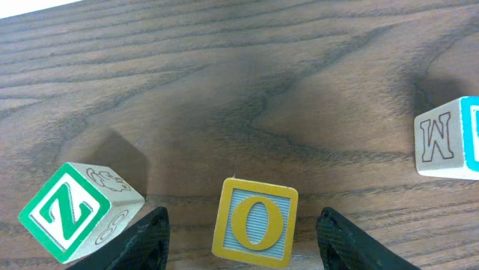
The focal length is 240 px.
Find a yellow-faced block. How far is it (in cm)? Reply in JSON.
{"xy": [258, 205], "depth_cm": 9.4}
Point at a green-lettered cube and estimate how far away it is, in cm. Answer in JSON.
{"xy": [82, 208], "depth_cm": 9.8}
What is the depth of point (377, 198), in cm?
12.0
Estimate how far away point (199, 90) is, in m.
0.139
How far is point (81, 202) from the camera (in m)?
0.099
